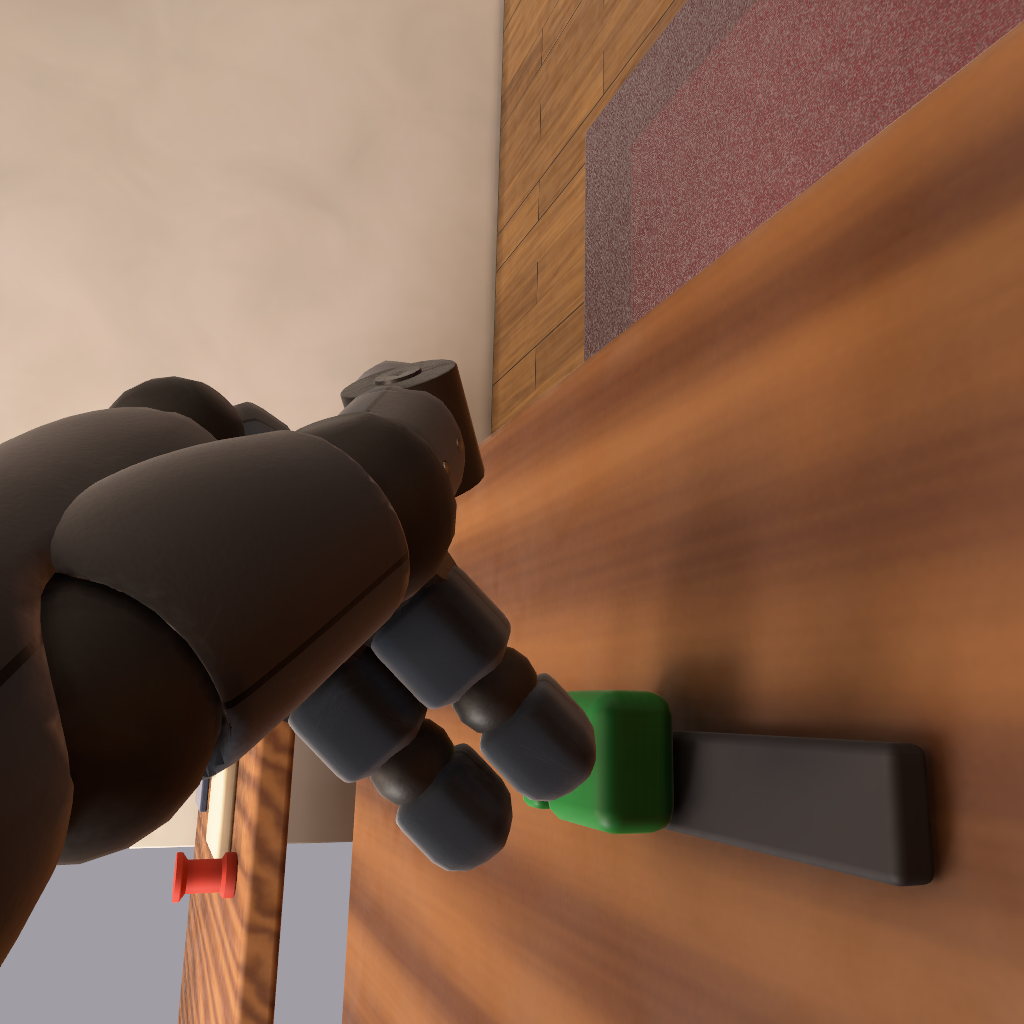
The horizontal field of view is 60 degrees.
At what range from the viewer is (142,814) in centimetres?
6.8

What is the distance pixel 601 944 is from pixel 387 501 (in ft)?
0.551

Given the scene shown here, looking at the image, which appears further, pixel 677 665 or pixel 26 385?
pixel 26 385

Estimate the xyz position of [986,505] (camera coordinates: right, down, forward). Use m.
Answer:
(0.068, -0.001, 0.128)

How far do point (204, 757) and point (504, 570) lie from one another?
23.4 centimetres

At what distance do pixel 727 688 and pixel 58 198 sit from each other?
273.3cm

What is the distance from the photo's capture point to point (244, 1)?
2.747 meters

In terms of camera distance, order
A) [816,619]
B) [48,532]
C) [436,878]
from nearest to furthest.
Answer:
[48,532] → [816,619] → [436,878]

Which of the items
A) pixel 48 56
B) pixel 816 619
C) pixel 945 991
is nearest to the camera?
pixel 945 991

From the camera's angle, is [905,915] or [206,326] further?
[206,326]

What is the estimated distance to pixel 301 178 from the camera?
2.704 meters

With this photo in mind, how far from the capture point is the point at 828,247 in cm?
16.6

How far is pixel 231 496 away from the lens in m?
0.080

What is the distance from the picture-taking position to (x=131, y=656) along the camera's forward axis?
0.067 metres

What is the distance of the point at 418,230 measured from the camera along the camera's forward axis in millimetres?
2818

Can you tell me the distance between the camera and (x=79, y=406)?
92.23 inches

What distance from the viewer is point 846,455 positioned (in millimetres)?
156

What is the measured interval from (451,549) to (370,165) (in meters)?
2.706

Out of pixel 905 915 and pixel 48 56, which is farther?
pixel 48 56

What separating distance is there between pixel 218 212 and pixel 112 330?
1.561ft

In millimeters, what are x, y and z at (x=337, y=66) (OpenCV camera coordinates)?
(-553, -1413, 2824)

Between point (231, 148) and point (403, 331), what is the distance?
2.391ft

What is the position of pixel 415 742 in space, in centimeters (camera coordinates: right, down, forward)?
(-1.6, 3.7, 14.4)
